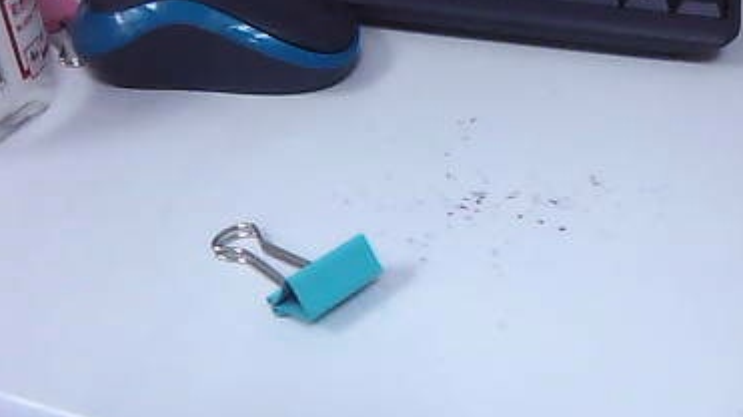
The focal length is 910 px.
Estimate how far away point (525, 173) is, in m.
0.289
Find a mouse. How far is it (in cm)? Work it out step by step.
Location: (185, 23)
Opposite edges: (75, 16), (357, 30)
Size in pixels = √((357 - 75)² + (30 - 16)²) = 282 px
True size ≈ 9.4 cm
Depth = focal length × true size / size in pixels = 910 × 9.4 / 282 = 30.3 cm
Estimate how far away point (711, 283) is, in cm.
25.1
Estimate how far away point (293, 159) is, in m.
0.290
